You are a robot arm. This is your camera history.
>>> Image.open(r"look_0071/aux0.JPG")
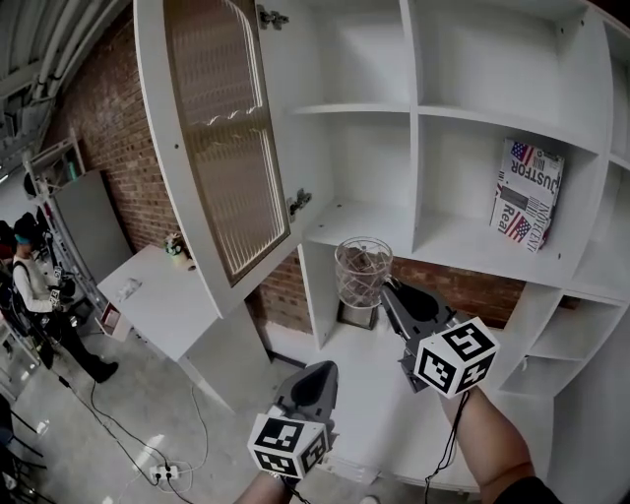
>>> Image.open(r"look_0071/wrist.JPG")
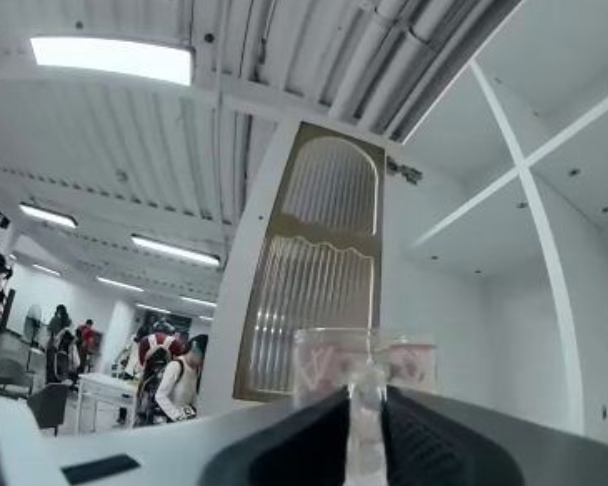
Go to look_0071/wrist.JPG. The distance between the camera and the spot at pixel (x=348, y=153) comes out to 55.9 cm.
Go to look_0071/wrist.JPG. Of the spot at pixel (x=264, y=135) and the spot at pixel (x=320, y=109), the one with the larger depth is the spot at pixel (x=264, y=135).
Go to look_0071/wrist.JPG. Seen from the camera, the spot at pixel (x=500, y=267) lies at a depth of 42.1 cm.
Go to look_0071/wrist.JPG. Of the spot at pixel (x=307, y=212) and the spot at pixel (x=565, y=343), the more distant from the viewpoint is the spot at pixel (x=307, y=212).
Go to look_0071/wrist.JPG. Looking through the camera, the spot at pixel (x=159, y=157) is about 238.3 cm away.
